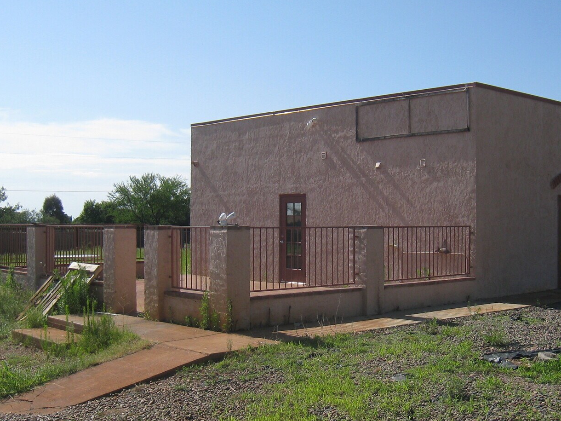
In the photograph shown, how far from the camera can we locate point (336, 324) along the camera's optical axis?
10156 mm

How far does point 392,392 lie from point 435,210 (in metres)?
7.64

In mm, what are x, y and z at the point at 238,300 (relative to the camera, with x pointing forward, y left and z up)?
(9425, 594, -1277)

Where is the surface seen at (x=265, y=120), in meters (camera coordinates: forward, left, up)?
(16.89, 0.38, 2.32)

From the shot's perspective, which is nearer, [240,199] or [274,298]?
[274,298]

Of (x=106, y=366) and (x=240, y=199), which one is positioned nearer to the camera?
(x=106, y=366)

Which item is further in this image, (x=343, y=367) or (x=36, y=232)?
(x=36, y=232)

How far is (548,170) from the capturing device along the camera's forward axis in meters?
14.3

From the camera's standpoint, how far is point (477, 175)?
12706mm

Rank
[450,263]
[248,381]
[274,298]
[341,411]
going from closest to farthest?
[341,411] < [248,381] < [274,298] < [450,263]

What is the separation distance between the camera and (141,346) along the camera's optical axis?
28.1 feet

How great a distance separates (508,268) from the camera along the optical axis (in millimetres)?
13421

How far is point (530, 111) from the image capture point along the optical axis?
45.7 feet

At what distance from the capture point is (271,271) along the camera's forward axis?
16.4 meters

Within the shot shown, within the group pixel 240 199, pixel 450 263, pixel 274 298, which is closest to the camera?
pixel 274 298

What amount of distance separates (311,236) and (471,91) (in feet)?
14.5

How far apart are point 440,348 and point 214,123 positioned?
38.0ft

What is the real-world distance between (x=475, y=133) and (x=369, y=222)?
3.28 metres

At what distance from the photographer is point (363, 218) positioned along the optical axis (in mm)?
14803

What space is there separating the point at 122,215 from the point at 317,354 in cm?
3217

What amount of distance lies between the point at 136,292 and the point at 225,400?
7.72 m

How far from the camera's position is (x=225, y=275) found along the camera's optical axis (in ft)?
30.4

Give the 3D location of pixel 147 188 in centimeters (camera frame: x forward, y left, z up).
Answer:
(3841, 768, 126)
